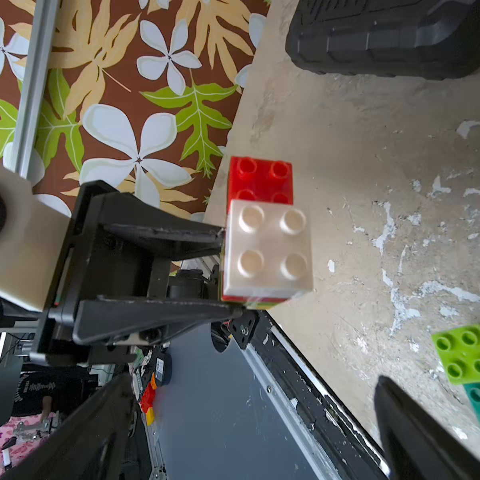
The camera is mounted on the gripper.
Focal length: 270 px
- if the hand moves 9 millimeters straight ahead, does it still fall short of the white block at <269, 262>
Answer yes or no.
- Yes.
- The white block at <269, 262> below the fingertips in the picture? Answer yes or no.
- No.
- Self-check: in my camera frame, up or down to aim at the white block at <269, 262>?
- Up in the wrist-cam view.
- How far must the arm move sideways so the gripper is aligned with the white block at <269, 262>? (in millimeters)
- Roughly 7 millimeters right for the white block at <269, 262>.
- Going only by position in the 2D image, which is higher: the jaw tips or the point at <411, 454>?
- In the 2D image, the jaw tips appear higher than the point at <411, 454>.
